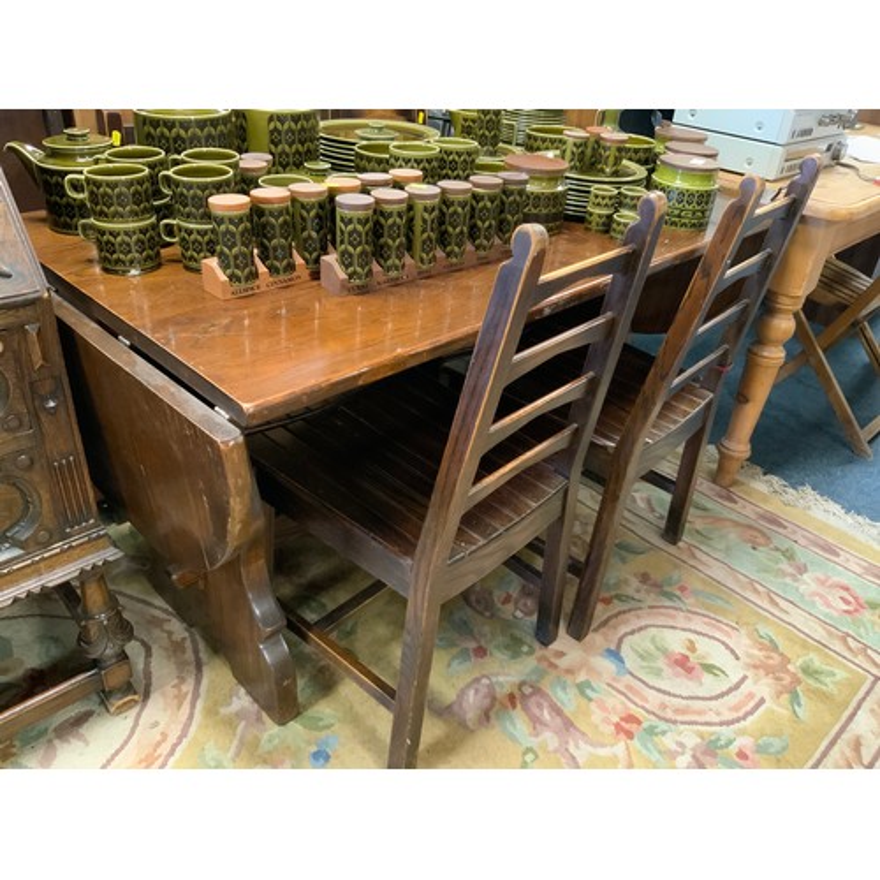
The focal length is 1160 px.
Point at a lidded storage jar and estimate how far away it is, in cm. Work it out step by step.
Location: (687, 189)
Opposite edges: (678, 154), (696, 227)
Apparent size = √((696 - 678)² + (227 - 154)²) = 75 px
Real size ≈ 12.2 cm
Depth = focal length · real size / apparent size = 1160 · 12.2 / 75 = 188.7 cm
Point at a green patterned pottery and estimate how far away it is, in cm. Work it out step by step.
Location: (234, 238)
Opposite edges: (226, 192), (243, 286)
Apparent size = √((243 - 226)² + (286 - 192)²) = 96 px
Real size ≈ 12.3 cm
Depth = focal length · real size / apparent size = 1160 · 12.3 / 96 = 148.6 cm
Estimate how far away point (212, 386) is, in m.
1.36
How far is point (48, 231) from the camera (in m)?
1.69
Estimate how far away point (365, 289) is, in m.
1.58
